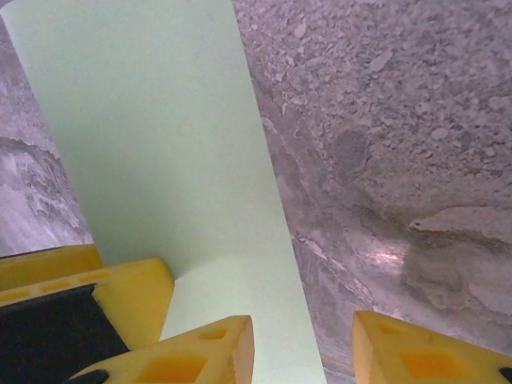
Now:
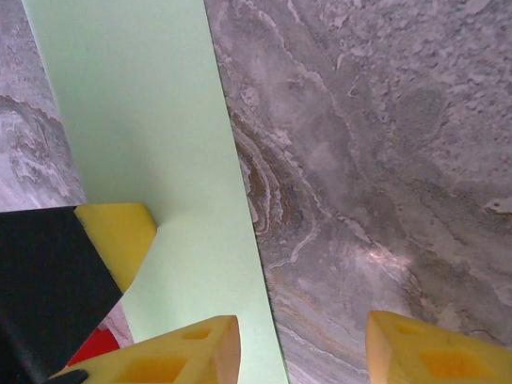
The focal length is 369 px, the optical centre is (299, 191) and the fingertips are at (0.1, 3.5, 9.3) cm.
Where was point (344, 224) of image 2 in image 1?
[305, 244]
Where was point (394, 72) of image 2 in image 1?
[326, 117]
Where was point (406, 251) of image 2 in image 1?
[356, 266]
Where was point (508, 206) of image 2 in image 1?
[426, 225]
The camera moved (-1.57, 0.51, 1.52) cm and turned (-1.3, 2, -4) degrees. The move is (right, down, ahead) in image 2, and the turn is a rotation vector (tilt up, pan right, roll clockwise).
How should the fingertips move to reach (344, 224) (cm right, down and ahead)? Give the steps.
Match in image 1: (305, 244)
Lens distortion: small
Without the rotation = (305, 244) rotated by (1.3, -2, 4) degrees = (289, 235)
Parallax in x = 289 - 344 = -55 px
Pixels from centre = 289 - 299 = -10 px
Depth = (focal length * move right - pixels from centre * move ahead) / parallax = (369 * (-1.57) - (-10) * 1.52) / (-55) = (-579.33 - (-15.2)) / (-55) = -564.13 / (-55) = 10.3 cm
Right of the camera = (x - centre x) * depth / focal length = (344 - 299) * 10.3 / 369 = 1.3 cm
Down from the camera = (y - centre y) * depth / focal length = (224 - 191) * 10.3 / 369 = 0.9 cm
Offset = (right, down, depth) - fingertips = (1.3, 0.9, 10.3) - (0.1, 3.5, 9.3) = (1.2, -2.6, 1.0) cm
Between the fingers? no
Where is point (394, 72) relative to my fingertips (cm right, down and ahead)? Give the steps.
Match in image 1: (326, 117)
Lens distortion: small
Without the rotation = (326, 117) rotated by (1.3, -2, 4) degrees = (319, 110)
Parallax in x = 319 - 394 = -75 px
Pixels from centre = 319 - 299 = 20 px
Depth = (focal length * move right - pixels from centre * move ahead) / parallax = (369 * (-1.57) - 20 * 1.52) / (-75) = (-579.33 - 30.4) / (-75) = -609.73 / (-75) = 8.1 cm
Right of the camera = (x - centre x) * depth / focal length = (394 - 299) * 8.1 / 369 = 2.1 cm
Down from the camera = (y - centre y) * depth / focal length = (72 - 191) * 8.1 / 369 = -2.6 cm
Offset = (right, down, depth) - fingertips = (2.1, -2.6, 8.1) - (0.1, 3.5, 9.3) = (2.0, -6.1, -1.2) cm
Between the fingers? no
